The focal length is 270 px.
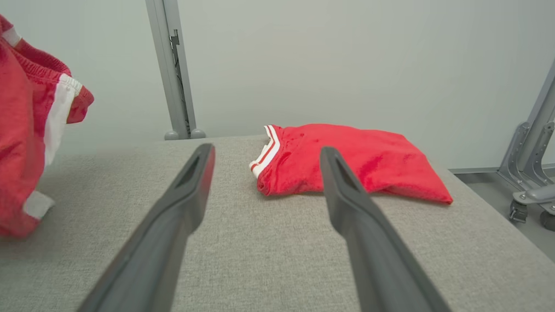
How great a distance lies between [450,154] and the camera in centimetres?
84.2

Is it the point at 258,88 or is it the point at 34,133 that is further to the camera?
the point at 258,88

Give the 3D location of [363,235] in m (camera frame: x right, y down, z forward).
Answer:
(0.023, 0.021, 0.074)

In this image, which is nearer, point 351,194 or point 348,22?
point 351,194

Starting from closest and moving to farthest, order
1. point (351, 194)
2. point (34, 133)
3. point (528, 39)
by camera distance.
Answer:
1. point (351, 194)
2. point (34, 133)
3. point (528, 39)

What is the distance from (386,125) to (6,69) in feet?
2.543

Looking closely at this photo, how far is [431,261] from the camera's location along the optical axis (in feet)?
0.791

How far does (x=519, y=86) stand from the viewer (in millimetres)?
736

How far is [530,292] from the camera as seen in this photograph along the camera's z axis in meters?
0.221

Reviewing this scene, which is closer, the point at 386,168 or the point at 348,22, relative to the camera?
the point at 386,168

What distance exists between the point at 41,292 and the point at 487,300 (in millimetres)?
349

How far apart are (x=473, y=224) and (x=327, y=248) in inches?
6.38

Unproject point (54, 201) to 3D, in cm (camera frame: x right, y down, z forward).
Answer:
(-24.8, 5.1, 28.8)

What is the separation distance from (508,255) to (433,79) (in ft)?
1.894

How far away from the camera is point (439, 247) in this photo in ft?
0.836

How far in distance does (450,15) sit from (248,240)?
70.7 centimetres

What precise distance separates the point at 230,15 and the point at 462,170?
2.783 feet

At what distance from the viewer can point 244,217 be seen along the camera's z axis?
0.276 m

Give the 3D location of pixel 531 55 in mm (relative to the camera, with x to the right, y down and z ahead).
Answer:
(678, -269, 689)

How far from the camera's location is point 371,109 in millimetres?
736

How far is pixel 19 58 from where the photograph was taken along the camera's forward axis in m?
0.213

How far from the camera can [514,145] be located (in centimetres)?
78.2

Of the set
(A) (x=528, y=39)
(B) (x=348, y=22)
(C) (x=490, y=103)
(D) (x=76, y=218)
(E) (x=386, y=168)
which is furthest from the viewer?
(C) (x=490, y=103)
